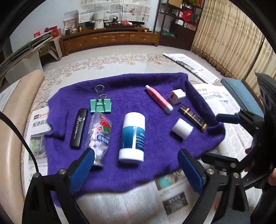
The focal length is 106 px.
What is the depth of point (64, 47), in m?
1.162
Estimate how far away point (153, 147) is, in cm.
17.3
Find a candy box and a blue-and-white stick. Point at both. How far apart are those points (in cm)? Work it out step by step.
Candy box: at (100, 131), depth ≈ 14.3 cm
Blue-and-white stick: at (132, 137), depth ≈ 14.2 cm
Gap across the image ≈ 4.6 cm
Depth gap = 14.3 - 14.2 = 0.1 cm
Total distance = √(gap across the image² + depth gap²) = √(4.6² + 0.1²) = 4.6 cm
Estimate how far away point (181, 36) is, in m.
1.691
